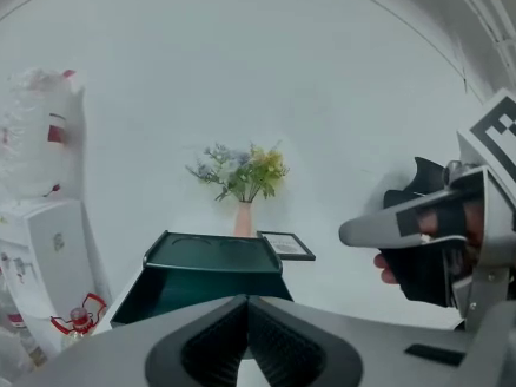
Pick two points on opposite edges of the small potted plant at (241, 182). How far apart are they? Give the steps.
Real size ≈ 25.0 cm
Endpoints: (218, 200), (281, 154)
Size in the image = √((281 − 218)² + (200 − 154)²) = 78 px
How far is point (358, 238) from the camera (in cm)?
12.9
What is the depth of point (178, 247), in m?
0.347
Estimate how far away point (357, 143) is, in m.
0.683
